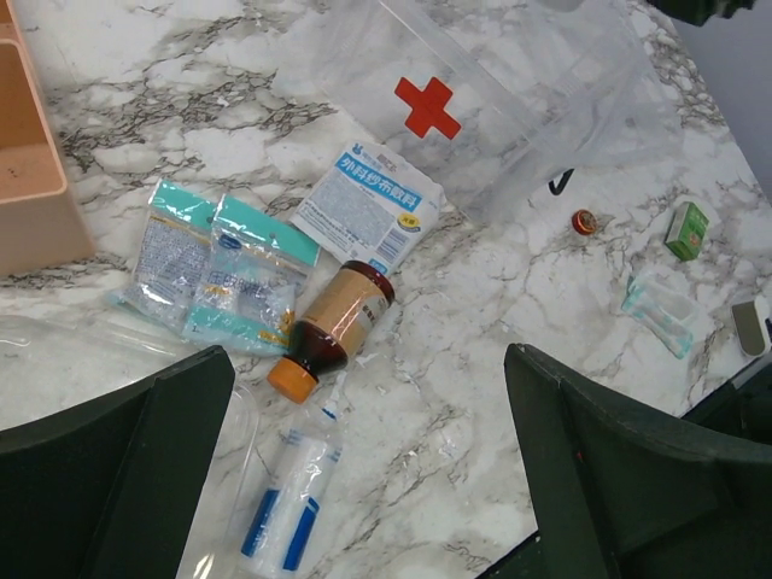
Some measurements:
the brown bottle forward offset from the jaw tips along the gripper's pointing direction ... 94 mm
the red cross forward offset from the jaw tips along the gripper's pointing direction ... 245 mm
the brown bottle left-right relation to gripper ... left
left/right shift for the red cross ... right 36 mm
